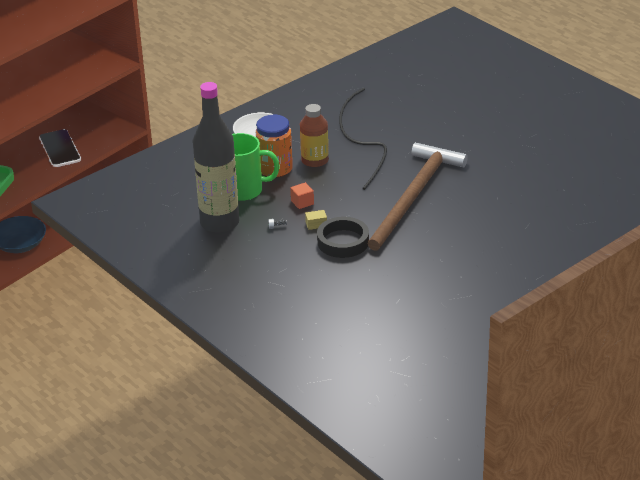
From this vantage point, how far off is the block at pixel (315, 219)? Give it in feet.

10.0

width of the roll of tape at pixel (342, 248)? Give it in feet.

0.3

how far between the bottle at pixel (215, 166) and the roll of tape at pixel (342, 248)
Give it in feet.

0.9

